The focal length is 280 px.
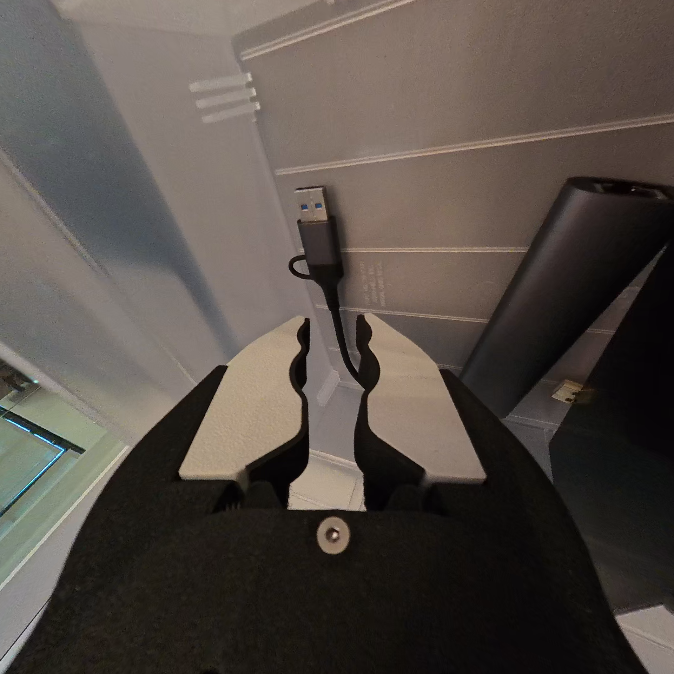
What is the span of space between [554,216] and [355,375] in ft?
0.417

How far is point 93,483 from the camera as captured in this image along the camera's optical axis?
2.257 metres

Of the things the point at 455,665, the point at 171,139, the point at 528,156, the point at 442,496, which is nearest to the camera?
the point at 455,665

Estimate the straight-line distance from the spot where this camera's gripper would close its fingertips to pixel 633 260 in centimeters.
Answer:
10.7

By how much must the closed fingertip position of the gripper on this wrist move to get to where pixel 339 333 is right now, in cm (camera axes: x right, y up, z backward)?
(0.3, -0.6, -1.7)

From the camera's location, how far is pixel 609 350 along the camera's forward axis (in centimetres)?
10.5

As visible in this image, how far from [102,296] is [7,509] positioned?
4.369 meters

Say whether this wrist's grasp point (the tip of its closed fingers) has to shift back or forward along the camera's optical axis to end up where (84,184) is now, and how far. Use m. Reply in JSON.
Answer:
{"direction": "forward", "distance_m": 0.022}

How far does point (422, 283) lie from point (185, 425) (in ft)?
0.344

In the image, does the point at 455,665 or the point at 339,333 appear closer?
the point at 455,665

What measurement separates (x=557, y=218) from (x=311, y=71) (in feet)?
0.289

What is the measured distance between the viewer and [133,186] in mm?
152

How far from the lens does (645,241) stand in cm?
7.5

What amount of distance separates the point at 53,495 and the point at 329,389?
3363 millimetres

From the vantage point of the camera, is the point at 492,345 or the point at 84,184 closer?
the point at 492,345

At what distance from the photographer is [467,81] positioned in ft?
0.257

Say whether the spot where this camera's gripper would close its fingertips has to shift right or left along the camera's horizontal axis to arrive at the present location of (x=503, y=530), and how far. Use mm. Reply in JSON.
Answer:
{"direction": "right", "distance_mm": 33}

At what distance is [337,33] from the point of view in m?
0.082

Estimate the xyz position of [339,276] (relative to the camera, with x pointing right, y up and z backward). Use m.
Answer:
(0.001, 0.028, -0.131)

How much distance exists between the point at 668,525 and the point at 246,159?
0.174 metres

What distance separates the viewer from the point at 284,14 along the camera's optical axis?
0.273 ft

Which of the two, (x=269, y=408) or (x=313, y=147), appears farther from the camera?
(x=313, y=147)

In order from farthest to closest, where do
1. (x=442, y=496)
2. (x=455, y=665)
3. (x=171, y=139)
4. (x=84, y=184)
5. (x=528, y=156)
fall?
(x=84, y=184)
(x=171, y=139)
(x=528, y=156)
(x=442, y=496)
(x=455, y=665)

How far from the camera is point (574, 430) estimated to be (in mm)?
126

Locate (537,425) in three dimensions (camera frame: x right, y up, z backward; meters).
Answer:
(0.112, -0.049, -0.157)

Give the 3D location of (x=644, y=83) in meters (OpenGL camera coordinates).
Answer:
(0.073, 0.060, -0.068)

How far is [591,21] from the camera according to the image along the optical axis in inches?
2.54
